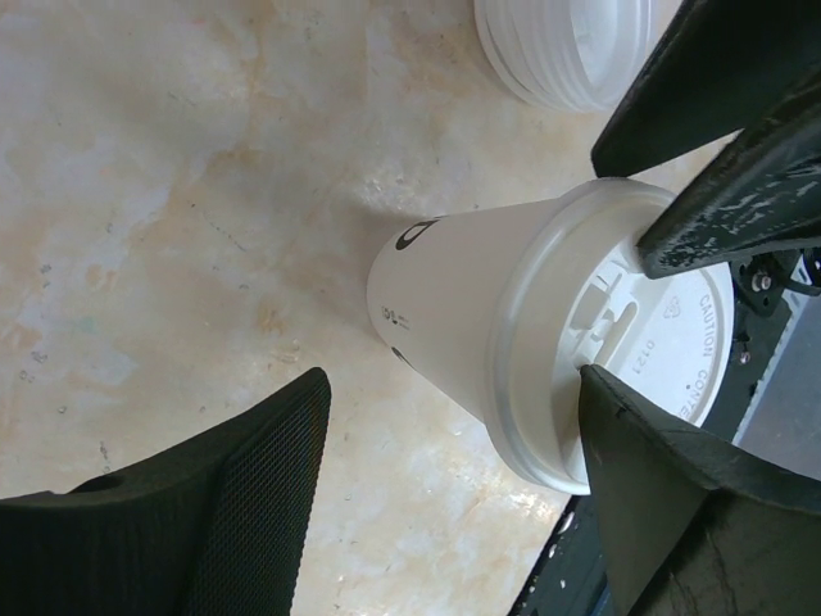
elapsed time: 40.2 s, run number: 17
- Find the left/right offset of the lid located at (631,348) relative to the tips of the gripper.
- right 4.8 cm
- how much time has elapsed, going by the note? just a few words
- 40.2 seconds
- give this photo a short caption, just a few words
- robot grippers around a takeaway item
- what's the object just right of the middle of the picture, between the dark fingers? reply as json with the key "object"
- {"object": "disposable cup with a lid"}
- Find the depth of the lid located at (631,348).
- 14.7 cm
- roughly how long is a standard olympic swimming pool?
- an olympic swimming pool is 50 metres long.
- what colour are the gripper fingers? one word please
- black
